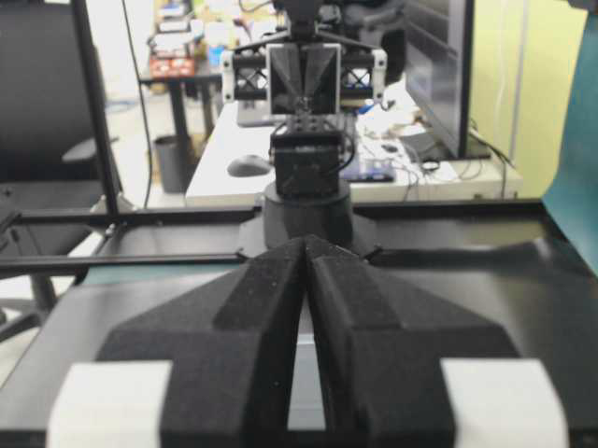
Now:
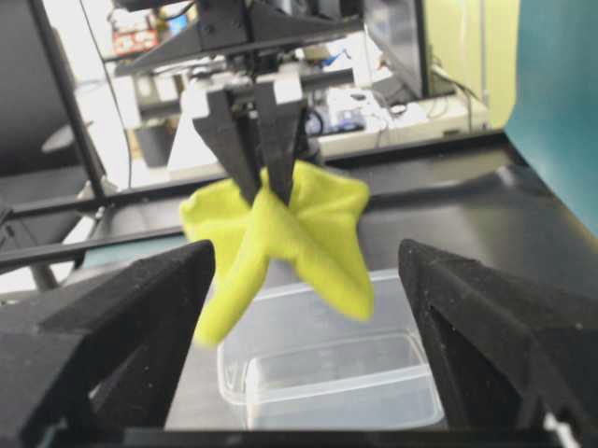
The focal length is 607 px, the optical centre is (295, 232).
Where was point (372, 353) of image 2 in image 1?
hidden
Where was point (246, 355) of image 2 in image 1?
hidden
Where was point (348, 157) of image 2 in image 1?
[377, 206]
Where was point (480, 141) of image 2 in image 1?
[517, 208]
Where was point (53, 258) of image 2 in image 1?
[54, 270]
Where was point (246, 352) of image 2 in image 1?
hidden
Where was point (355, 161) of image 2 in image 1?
[384, 212]
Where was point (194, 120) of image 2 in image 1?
moved
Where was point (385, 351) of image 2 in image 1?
hidden
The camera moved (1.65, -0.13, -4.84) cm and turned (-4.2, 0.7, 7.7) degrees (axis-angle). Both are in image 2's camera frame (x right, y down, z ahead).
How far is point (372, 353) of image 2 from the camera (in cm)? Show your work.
Match in image 1: hidden, so can't triangulate
Depth ≈ 57.8 cm
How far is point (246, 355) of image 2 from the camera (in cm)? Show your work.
Match in image 1: hidden, so can't triangulate
Depth ≈ 58.7 cm
